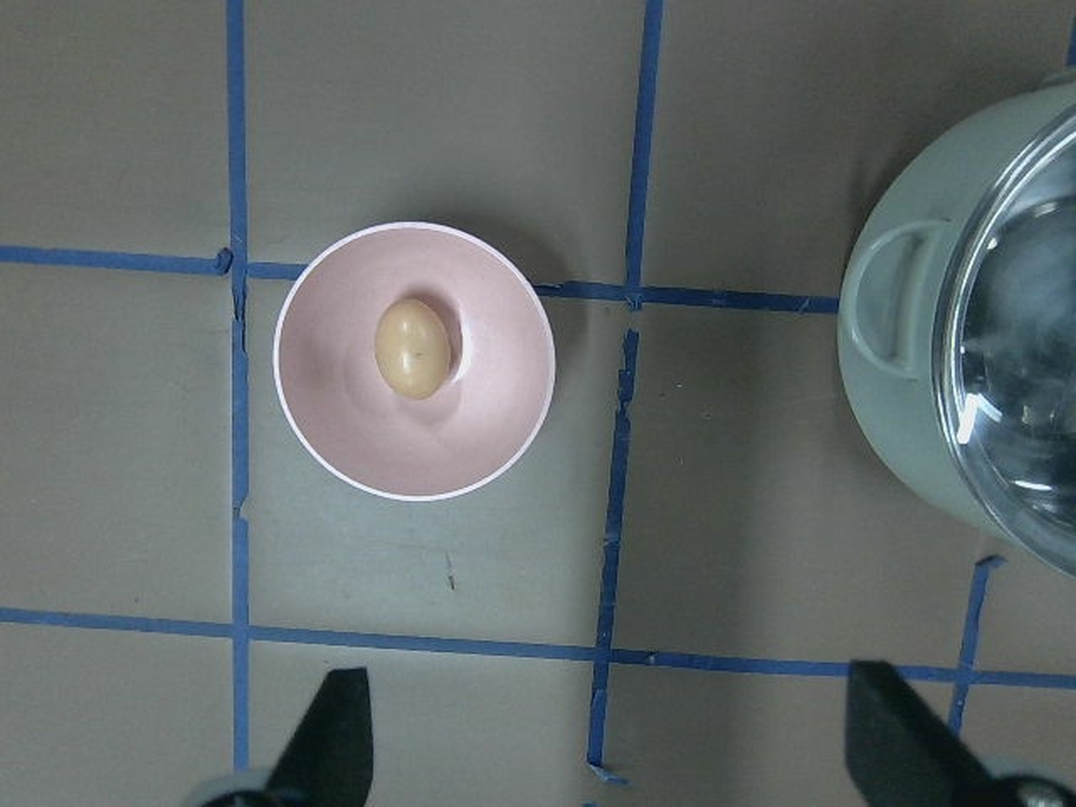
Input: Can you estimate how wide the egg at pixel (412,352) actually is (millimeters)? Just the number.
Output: 42
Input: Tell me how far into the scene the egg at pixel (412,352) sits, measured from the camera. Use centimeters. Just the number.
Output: 44.0
